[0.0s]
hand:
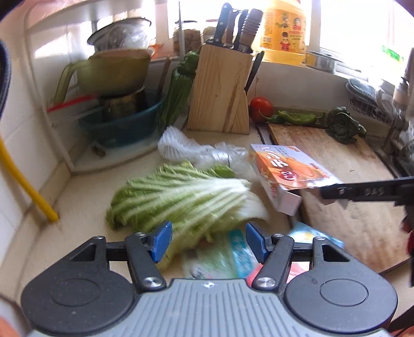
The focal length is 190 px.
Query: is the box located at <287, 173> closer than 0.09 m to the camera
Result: No
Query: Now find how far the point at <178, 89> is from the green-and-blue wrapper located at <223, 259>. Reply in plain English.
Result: Roughly 0.346 m.
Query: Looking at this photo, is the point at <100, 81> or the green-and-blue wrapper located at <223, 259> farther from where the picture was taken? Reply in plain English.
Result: Probably the point at <100, 81>.
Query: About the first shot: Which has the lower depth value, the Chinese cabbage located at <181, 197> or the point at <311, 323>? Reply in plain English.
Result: The point at <311, 323> is closer.
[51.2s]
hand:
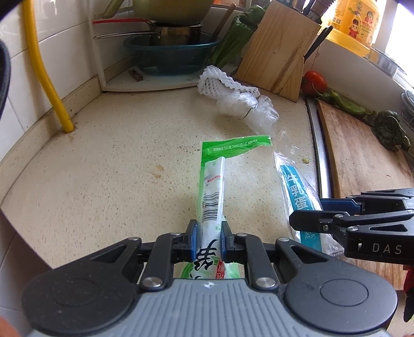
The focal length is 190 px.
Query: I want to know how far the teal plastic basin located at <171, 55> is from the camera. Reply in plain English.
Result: Somewhere near 0.311 m.
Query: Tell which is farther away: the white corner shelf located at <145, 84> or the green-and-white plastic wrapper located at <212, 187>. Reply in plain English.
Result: It's the white corner shelf.
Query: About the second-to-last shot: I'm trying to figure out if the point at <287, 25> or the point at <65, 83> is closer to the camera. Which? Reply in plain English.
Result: The point at <65, 83> is closer.
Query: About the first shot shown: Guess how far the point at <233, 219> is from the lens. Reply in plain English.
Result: Approximately 0.225 m.
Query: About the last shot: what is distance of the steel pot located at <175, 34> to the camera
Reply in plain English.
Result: Estimated at 0.311 m.
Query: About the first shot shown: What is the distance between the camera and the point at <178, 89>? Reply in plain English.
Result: 0.387 m.
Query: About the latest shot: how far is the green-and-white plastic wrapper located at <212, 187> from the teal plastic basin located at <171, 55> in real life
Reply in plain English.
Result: I'd say 0.298 m.
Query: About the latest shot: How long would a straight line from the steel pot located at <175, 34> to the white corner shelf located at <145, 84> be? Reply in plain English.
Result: Looks like 0.127 m.
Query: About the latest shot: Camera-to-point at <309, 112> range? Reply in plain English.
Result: About 0.352 m from the camera.
